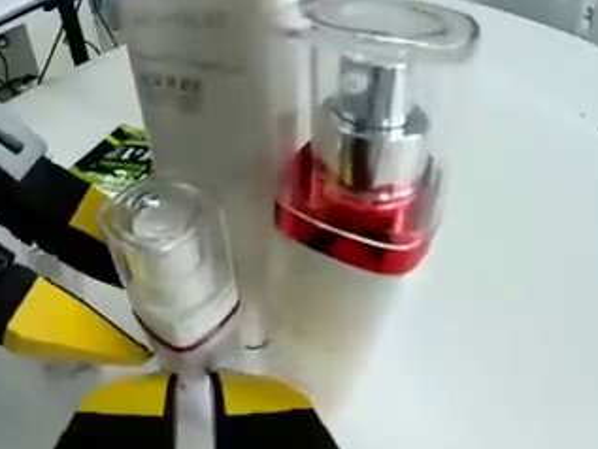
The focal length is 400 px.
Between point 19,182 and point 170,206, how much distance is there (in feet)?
0.21

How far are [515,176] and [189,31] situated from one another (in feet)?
1.02

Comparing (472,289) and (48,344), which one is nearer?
(48,344)

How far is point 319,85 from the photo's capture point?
7.6cm

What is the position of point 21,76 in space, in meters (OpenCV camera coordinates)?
(-1.349, -0.743, 1.525)

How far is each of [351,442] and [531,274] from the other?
0.16 meters

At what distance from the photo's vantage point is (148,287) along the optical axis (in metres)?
0.10

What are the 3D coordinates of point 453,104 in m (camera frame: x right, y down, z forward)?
(0.174, -0.123, 0.397)

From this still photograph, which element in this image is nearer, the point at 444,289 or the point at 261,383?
the point at 261,383

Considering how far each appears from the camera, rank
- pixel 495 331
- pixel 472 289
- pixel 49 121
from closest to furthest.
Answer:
pixel 495 331
pixel 472 289
pixel 49 121

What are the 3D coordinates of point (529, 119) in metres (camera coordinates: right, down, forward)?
(0.267, -0.107, 0.385)

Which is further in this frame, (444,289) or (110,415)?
(444,289)

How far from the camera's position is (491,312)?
0.704ft

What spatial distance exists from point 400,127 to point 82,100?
44.7 cm

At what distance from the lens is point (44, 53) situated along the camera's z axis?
60.87 inches

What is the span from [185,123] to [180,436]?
0.14 m

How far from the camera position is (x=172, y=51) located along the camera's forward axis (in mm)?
89

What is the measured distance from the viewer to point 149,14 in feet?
0.28

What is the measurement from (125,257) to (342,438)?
0.439 ft

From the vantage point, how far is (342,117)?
75 millimetres

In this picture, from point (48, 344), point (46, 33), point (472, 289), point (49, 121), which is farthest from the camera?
point (46, 33)

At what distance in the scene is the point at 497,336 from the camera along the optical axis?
0.664 ft

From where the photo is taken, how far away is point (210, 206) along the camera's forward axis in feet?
0.31
